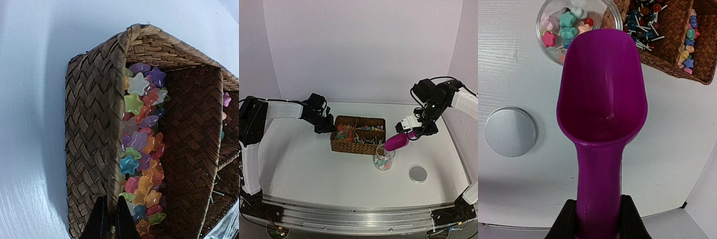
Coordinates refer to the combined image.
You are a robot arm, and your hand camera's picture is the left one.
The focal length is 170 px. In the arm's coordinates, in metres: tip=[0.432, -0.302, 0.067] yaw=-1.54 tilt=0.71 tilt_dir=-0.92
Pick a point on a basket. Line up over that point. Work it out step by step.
Basket: pixel (93, 129)
Spot straight below the gripper: (71, 173)
Gap right in the picture: about -0.005 m (measured parallel to the ground, though from here the point appears right of the landing spot)
Gap up in the picture: about 0.045 m
Picture right, in the arm's axes = (cos(yaw), sin(yaw)) = (cos(-1.54), sin(-1.54)) = (0.031, -1.000)
Picture up, in the arm's axes = (-sin(yaw), cos(yaw)) = (1.000, 0.031)
Move = gap right * picture right + gap up * picture up = -0.005 * (0.031, -1.000) + 0.045 * (1.000, 0.031) = (0.045, 0.006) m
Goal = tip + move = (0.432, -0.302) + (0.045, 0.006) = (0.477, -0.296) m
Distance to move = sqrt(0.045^2 + 0.006^2) = 0.045 m
Lined up to begin with (within 0.02 m)? 0.045 >= 0.02, so no
